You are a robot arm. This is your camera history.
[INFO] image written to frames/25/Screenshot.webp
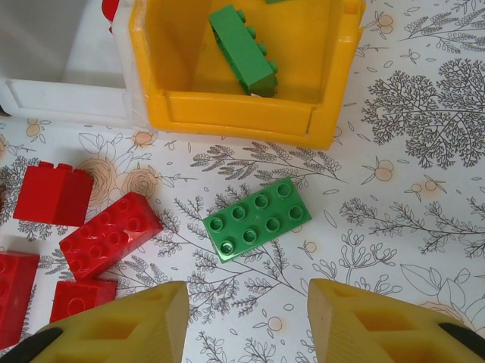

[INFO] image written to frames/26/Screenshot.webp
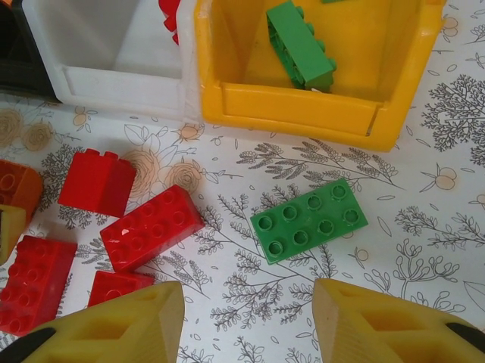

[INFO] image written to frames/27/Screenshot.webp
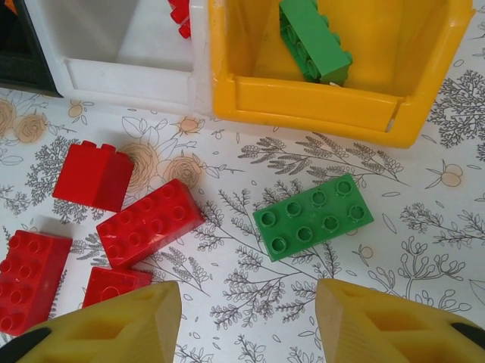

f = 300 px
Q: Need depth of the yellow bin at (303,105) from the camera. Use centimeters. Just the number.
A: 17
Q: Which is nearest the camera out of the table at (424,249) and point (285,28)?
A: table at (424,249)
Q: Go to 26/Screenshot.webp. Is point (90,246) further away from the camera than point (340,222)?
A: Yes.
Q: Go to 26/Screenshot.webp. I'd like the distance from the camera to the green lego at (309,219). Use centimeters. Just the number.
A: 18
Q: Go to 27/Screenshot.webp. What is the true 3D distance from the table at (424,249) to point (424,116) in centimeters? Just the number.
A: 8
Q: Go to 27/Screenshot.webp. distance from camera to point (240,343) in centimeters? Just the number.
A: 18
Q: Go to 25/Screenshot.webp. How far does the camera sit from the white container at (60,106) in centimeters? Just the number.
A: 21
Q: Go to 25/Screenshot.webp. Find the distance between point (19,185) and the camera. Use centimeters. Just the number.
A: 24
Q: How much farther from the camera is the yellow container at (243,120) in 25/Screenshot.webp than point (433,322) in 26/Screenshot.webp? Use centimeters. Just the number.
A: 12
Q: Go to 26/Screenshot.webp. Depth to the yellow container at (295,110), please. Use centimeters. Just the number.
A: 18
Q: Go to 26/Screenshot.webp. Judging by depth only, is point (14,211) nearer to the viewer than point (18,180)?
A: Yes.
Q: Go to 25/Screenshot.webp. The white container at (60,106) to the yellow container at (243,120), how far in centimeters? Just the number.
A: 13
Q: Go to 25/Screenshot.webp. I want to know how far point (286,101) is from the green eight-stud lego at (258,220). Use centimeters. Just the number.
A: 7
